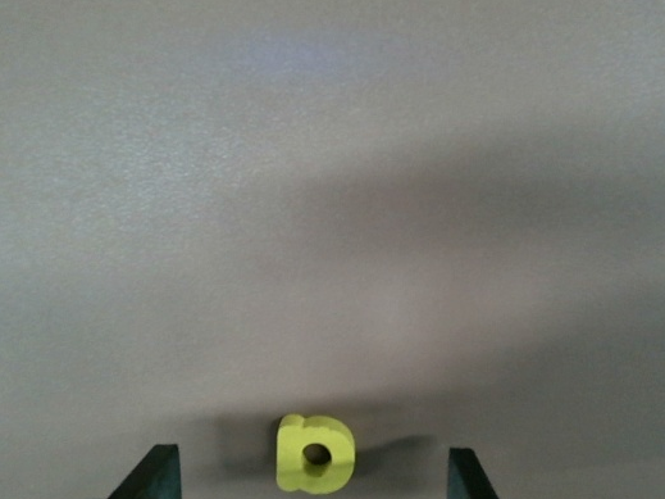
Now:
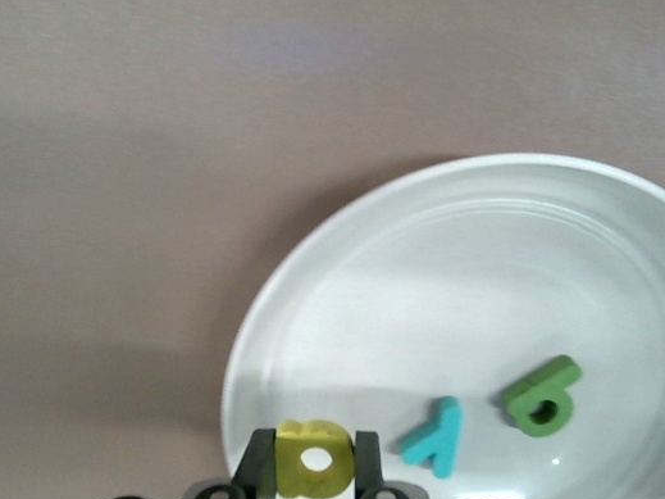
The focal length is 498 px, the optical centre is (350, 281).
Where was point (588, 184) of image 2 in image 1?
out of view
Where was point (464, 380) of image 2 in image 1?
out of view
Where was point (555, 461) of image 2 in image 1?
out of view
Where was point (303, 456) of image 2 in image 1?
moved
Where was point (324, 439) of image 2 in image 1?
moved
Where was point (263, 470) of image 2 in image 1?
on the gripper
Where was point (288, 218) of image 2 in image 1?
out of view
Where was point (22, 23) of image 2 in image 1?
out of view
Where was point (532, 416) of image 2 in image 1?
out of view
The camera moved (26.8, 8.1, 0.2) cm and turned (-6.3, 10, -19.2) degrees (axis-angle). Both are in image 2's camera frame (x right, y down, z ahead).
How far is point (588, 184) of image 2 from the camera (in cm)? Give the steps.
Same point in image 1: out of view, so can't triangulate
Estimated depth ≈ 16.2 cm
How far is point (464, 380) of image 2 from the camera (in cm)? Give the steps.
Same point in image 1: out of view, so can't triangulate
Estimated depth ≈ 19.7 cm
